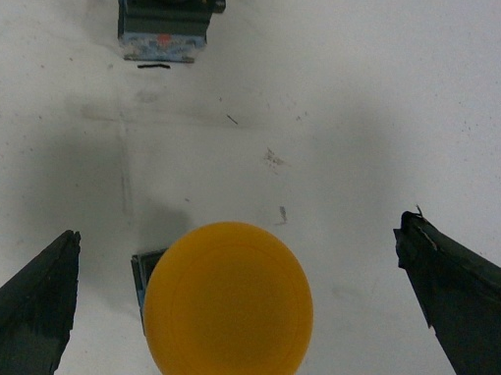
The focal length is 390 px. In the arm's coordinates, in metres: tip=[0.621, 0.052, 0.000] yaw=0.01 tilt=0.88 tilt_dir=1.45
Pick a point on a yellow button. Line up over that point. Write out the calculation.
Yellow button: pixel (228, 299)
Where the gripper would land: (223, 231)
Gap right in the picture: about -0.001 m
Gap up in the picture: about -0.016 m
Picture right, in the arm's axes = (cos(yaw), sin(yaw)) = (cos(0.01), sin(0.01)) = (1.000, 0.010)
Picture up, in the arm's axes = (-sin(yaw), cos(yaw)) = (-0.010, 1.000)
Move = gap right * picture right + gap up * picture up = -0.001 * (1.000, 0.010) + (-0.016) * (-0.010, 1.000) = (-0.001, -0.016) m
Target = tip + move = (0.621, 0.052) + (-0.001, -0.016) = (0.620, 0.036) m
Length of the move = sqrt((-0.001)^2 + (-0.016)^2) = 0.016 m
Already lined up (within 0.02 m)? 0.016 < 0.02, so yes
